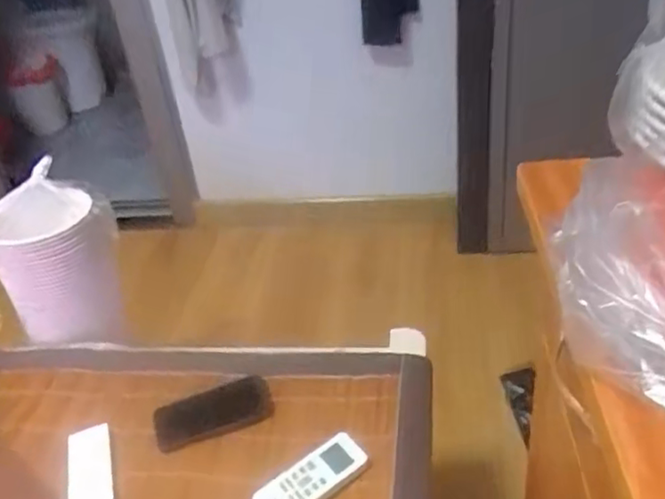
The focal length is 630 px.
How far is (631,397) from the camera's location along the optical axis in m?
0.345

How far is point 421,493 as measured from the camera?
0.823 metres

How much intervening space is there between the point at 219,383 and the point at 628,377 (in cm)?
62.8

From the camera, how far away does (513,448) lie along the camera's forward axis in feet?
4.042

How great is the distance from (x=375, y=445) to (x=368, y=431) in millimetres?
25

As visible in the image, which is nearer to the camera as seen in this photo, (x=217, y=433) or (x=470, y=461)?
(x=217, y=433)

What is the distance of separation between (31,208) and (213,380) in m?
0.402

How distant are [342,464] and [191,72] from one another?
1.490m

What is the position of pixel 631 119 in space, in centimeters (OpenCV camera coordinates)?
(15.9, -6.9, 33.4)

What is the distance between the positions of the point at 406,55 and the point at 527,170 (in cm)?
36.1

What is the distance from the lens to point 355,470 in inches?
27.93

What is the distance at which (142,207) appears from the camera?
2338 millimetres

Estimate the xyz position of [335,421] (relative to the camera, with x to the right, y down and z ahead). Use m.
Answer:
(0.004, 0.219, 0.808)

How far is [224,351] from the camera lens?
958 millimetres

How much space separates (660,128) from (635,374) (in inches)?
5.39

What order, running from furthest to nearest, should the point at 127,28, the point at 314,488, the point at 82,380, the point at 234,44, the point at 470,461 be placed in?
the point at 127,28
the point at 234,44
the point at 470,461
the point at 82,380
the point at 314,488

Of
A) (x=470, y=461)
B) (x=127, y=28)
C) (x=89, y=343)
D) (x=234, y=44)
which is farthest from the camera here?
(x=127, y=28)

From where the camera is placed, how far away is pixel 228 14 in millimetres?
1771

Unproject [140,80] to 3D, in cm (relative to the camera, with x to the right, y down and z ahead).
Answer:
(-66.6, -58.5, 221.9)

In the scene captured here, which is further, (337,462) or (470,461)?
(470,461)

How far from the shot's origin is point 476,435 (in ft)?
4.210

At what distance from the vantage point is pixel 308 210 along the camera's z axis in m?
1.815
